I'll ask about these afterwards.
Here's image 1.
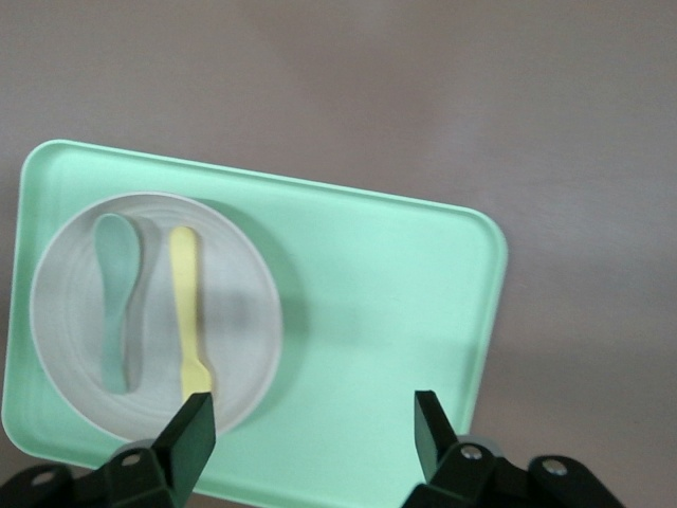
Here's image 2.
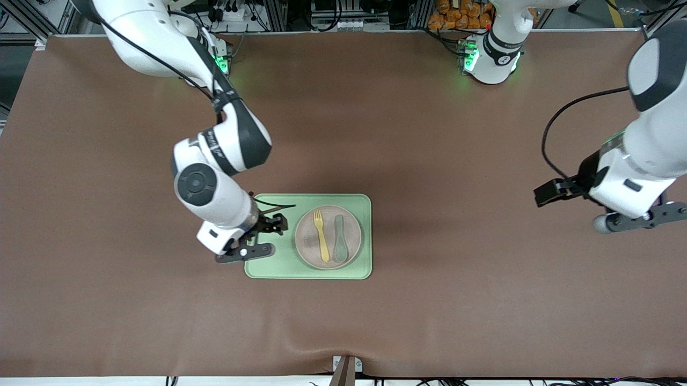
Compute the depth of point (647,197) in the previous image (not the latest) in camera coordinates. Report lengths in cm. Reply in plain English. The camera's distance to point (647,197) in the previous image (not the latest) comes out to 29.4 cm.
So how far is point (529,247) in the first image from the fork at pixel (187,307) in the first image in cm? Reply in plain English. Between point (529,247) in the first image and the fork at pixel (187,307) in the first image, the distance is 26.6 cm.
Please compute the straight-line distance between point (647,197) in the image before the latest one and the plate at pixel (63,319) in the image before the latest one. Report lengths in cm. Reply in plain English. The distance separating point (647,197) in the image before the latest one and the plate at pixel (63,319) in the image before the latest one is roughly 46.0 cm.
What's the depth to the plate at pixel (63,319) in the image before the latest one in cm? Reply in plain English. The depth of the plate at pixel (63,319) in the image before the latest one is 33.1 cm.
